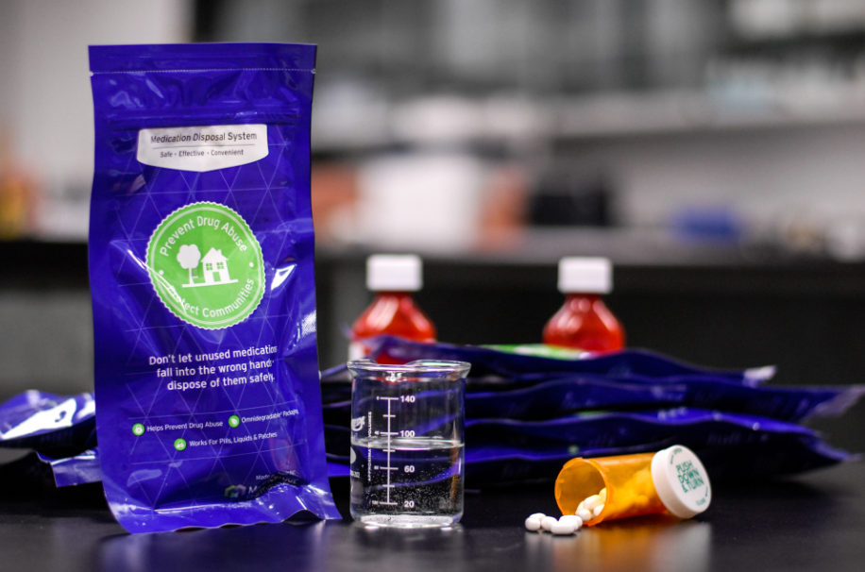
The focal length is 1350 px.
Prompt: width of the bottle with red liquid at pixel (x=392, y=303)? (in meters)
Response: About 0.051 meters.

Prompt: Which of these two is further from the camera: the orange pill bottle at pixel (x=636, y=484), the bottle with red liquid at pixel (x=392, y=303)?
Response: The bottle with red liquid.

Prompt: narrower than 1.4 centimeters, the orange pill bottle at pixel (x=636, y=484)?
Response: no

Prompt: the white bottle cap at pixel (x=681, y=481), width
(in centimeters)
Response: Best guess: 3.6 centimeters.

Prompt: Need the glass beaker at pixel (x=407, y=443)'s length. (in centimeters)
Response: I'd put the glass beaker at pixel (x=407, y=443) at 7.9 centimeters.

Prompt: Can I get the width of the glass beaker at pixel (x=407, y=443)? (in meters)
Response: Maybe 0.053 meters.

